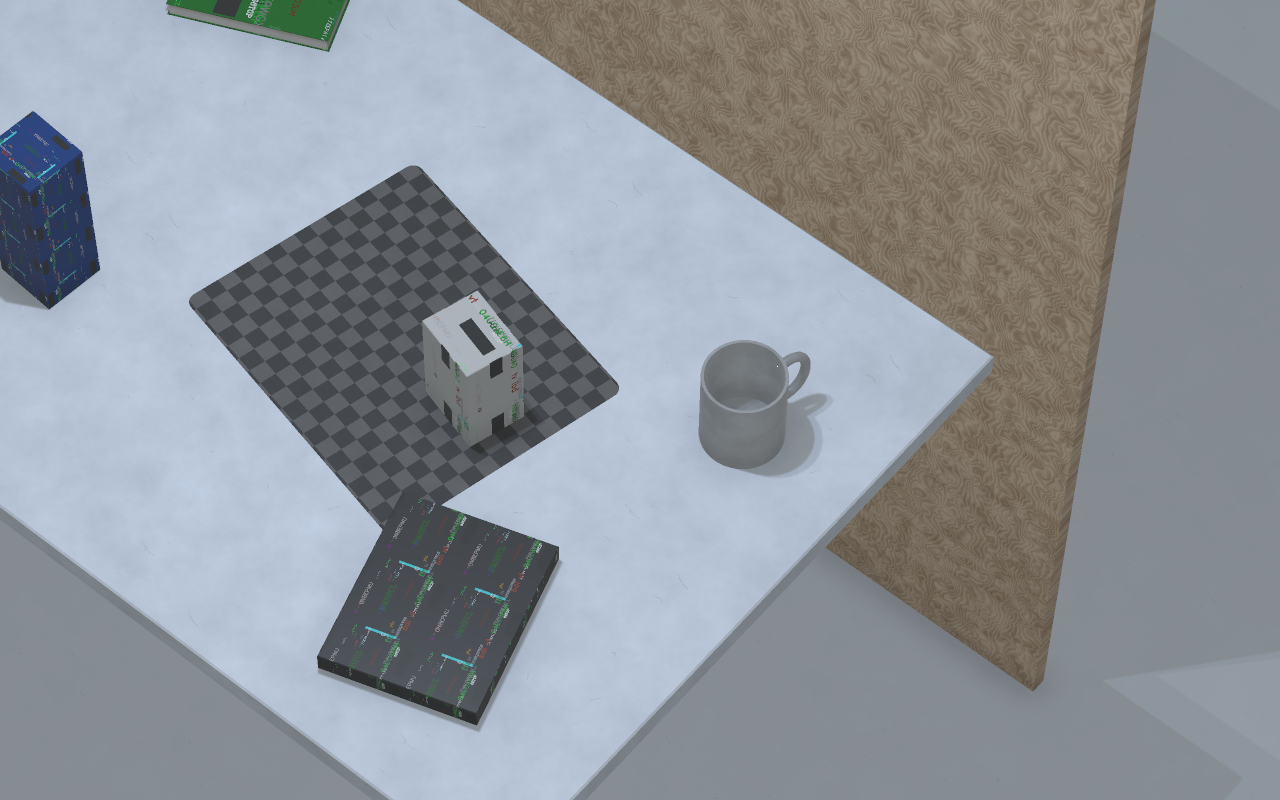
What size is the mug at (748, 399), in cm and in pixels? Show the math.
Actual size ≈ 12.4 cm
Endpoints: (732, 467), (762, 343)
Size in pixels = √((762 - 732)² + (467 - 343)²) = 128 px
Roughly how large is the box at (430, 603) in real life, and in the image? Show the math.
Actual size ≈ 16.5 cm
Endpoints: (362, 570), (515, 645)
Size in pixels = √((515 - 362)² + (645 - 570)²) = 170 px
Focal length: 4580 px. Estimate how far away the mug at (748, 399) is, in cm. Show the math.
Depth = focal length · actual size / size in pixels = 4580 · 12.4 / 128 = 443.7 cm
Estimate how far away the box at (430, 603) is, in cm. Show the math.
Depth = focal length · actual size / size in pixels = 4580 · 16.5 / 170 = 444.5 cm
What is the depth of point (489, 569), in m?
4.307
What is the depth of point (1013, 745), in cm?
522.9
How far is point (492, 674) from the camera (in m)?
4.245
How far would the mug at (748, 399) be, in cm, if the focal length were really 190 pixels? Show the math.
Depth = focal length · actual size / size in pixels = 190 · 12.4 / 128 = 18.4 cm
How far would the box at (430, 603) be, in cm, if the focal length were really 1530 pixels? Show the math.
Depth = focal length · actual size / size in pixels = 1530 · 16.5 / 170 = 148.5 cm
